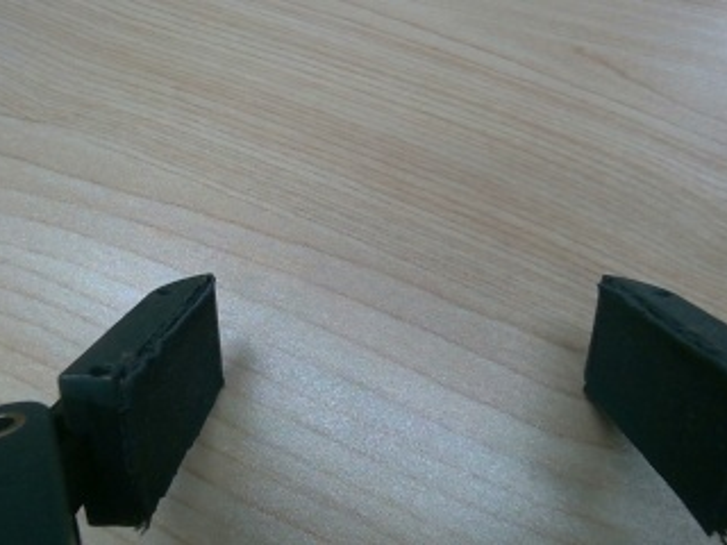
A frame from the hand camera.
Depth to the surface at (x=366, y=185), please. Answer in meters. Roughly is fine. 0.13
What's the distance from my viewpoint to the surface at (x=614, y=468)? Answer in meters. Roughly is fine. 0.09
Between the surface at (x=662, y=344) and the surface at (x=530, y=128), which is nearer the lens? surface at (x=662, y=344)
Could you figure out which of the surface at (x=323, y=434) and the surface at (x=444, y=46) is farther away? surface at (x=444, y=46)
